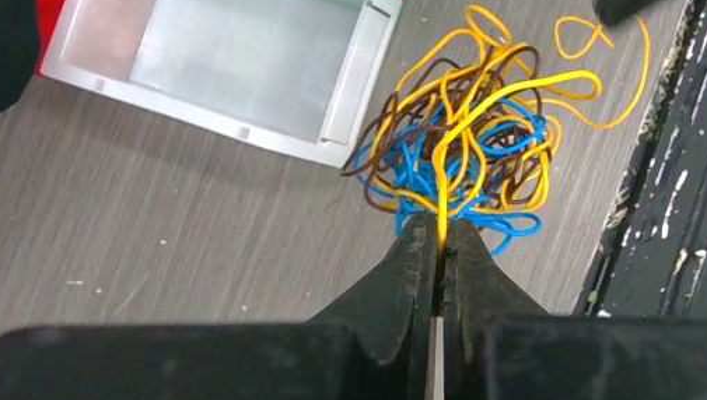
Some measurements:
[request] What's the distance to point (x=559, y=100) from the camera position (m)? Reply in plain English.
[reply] In camera coordinates, point (x=559, y=100) has a depth of 0.409 m.
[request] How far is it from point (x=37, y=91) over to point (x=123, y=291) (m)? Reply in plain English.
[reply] The distance from point (x=37, y=91) to point (x=123, y=291) is 0.154 m.
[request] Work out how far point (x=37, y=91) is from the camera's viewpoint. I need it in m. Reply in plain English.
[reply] Point (x=37, y=91) appears at a camera distance of 0.457 m.
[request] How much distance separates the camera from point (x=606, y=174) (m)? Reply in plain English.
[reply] From the viewpoint of this photo, point (x=606, y=174) is 0.408 m away.
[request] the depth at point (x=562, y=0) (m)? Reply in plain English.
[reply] The estimated depth of point (x=562, y=0) from the camera is 0.405 m.
